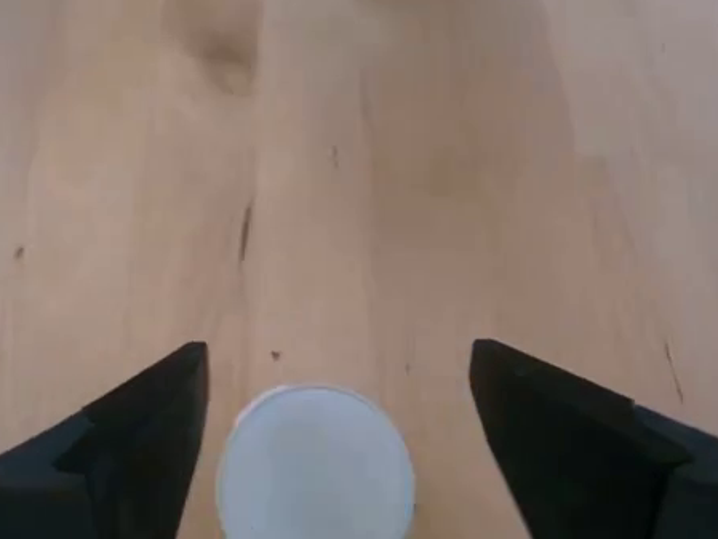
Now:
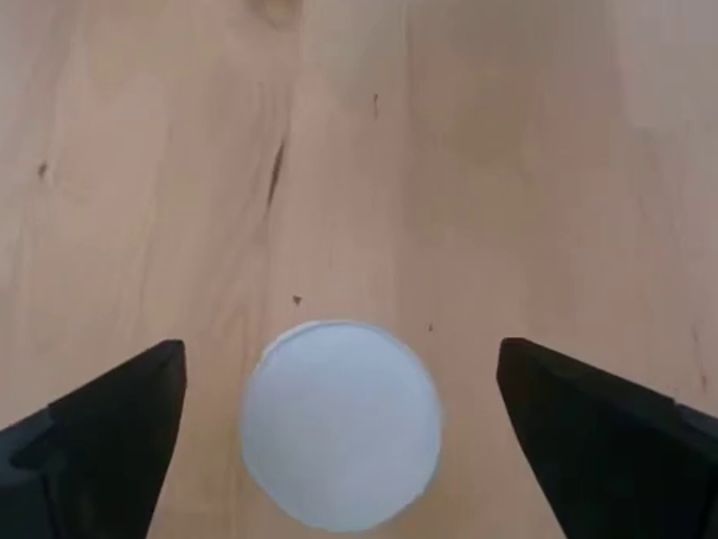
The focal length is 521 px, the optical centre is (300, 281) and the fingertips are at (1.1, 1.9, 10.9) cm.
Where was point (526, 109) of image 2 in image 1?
[482, 149]
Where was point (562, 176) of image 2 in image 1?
[521, 209]
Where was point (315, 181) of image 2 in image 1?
[285, 236]
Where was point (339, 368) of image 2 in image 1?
[313, 427]
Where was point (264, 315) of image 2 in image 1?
[244, 375]
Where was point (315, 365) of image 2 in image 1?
[291, 422]
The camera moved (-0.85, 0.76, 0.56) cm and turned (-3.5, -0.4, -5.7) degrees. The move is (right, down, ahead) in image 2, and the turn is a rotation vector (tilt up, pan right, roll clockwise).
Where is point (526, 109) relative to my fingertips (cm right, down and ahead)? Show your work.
Same point in image 1: (482, 149)
Lens distortion: small, but the point shifts too little to triangulate reliably
Depth ≈ 21.4 cm
Right of the camera = (x − centre x) × depth / focal length = (526 − 300) × 21.4 / 521 = 9.3 cm
Down from the camera = (y − centre y) × depth / focal length = (109 − 281) × 21.4 / 521 = -7.1 cm
Offset = (right, down, depth) − fingertips = (9.3, -7.1, 21.4) − (1.1, 1.9, 10.9) = (8.2, -9.0, 10.5) cm
Between the fingers? no
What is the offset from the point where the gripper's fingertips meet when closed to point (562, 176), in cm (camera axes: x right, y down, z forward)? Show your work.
Same point in image 1: (521, 209)
Lens distortion: small
With the camera's turn undone = (521, 209) rotated by (3.5, 0.4, 5.7) degrees = (535, 199)
Disparity in x = 535 − 562 = -27 px
Pixels from centre = 535 − 300 = 235 px
Depth = (focal length × move right − pixels from centre × move ahead) / disparity = (521 × (-0.85) − 235 × 0.56) / (-27) = (-442.85 − 131.6) / (-27) = -574.45 / (-27) = 21.3 cm
Right of the camera = (x − centre x) × depth / focal length = (562 − 300) × 21.3 / 521 = 10.7 cm
Down from the camera = (y − centre y) × depth / focal length = (176 − 281) × 21.3 / 521 = -4.3 cm
Offset = (right, down, depth) − fingertips = (10.7, -4.3, 21.3) − (1.1, 1.9, 10.9) = (9.6, -6.2, 10.4) cm
Between the fingers? no
